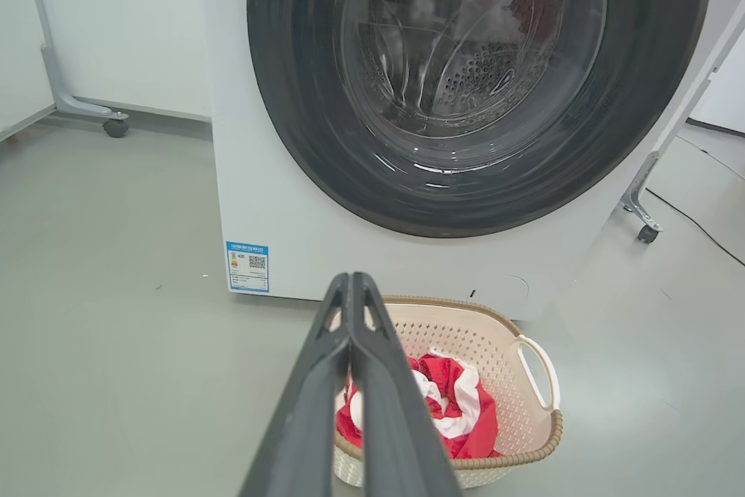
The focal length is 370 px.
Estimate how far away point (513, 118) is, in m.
0.511
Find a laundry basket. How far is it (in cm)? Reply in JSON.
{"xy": [457, 328], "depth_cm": 57.1}
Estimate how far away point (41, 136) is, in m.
1.054
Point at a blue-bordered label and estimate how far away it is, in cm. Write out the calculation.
Position in the image: (247, 257)
Opposite edges: (228, 267), (268, 267)
Apparent span = 268 - 228 = 40 px
Physical span ≈ 7.2 cm
Depth = focal length · physical span / apparent span = 370 · 7.2 / 40 = 66.6 cm
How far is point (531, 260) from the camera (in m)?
0.623
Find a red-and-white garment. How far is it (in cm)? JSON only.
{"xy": [461, 405], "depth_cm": 54.1}
